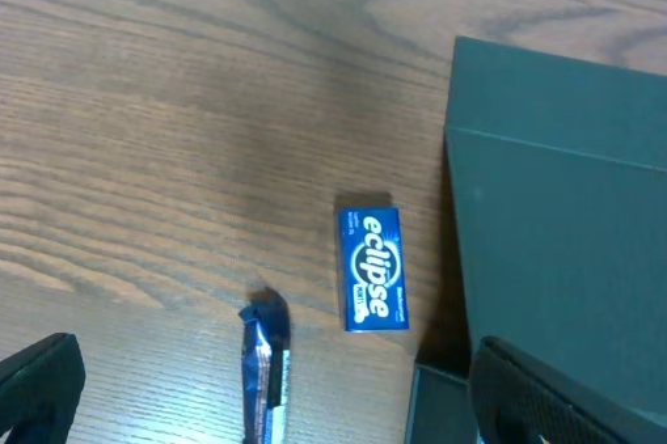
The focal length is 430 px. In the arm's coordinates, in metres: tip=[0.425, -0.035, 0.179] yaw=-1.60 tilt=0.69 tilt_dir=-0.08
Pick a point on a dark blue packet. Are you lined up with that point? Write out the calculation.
Dark blue packet: at (265, 352)
Spot straight below the gripper: (260, 328)
Offset right in the image: about 0.002 m
Offset up in the image: about -0.014 m
Image right, in the arm's axes = (cos(yaw), sin(yaw)) = (cos(-1.60), sin(-1.60)) = (-0.029, -1.000)
Image up, in the arm's axes = (-sin(yaw), cos(yaw)) = (1.000, -0.029)
Move = offset right * image right + offset up * image up = 0.002 * (-0.029, -1.000) + (-0.014) * (1.000, -0.029) = (-0.014, -0.002) m
New position = tip + move = (0.425, -0.035) + (-0.014, -0.002) = (0.411, -0.037) m
Length of the move = sqrt((-0.014)^2 + (-0.002)^2) = 0.014 m
Lined up (within 0.02 m)? 0.014 < 0.02, so yes
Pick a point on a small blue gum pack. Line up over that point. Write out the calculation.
Small blue gum pack: at (372, 292)
Spot straight below the gripper: (260, 328)
Offset right in the image: about 0.068 m
Offset up in the image: about 0.022 m
Image right, in the arm's axes = (cos(yaw), sin(yaw)) = (cos(-1.60), sin(-1.60)) = (-0.029, -1.000)
Image up, in the arm's axes = (-sin(yaw), cos(yaw)) = (1.000, -0.029)
Move = offset right * image right + offset up * image up = 0.068 * (-0.029, -1.000) + 0.022 * (1.000, -0.029) = (0.020, -0.069) m
New position = tip + move = (0.425, -0.035) + (0.020, -0.069) = (0.445, -0.104) m
Length of the move = sqrt(0.020^2 + (-0.069)^2) = 0.072 m
Lined up already (within 0.02 m)? 0.072 >= 0.02, so no
